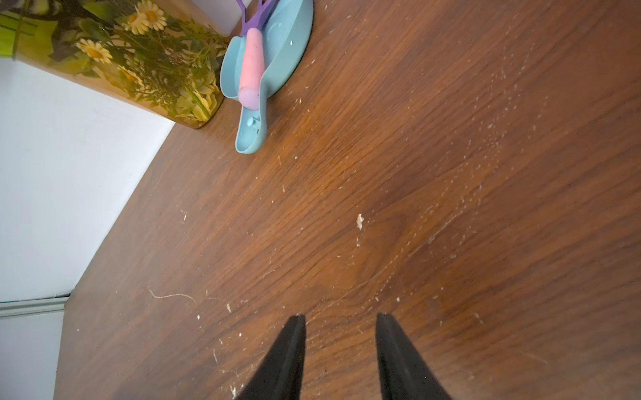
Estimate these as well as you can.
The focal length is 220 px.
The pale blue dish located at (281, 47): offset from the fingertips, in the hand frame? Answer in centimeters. Left: 5.2 centimeters; up: 11.7 centimeters; forward: 20.7 centimeters
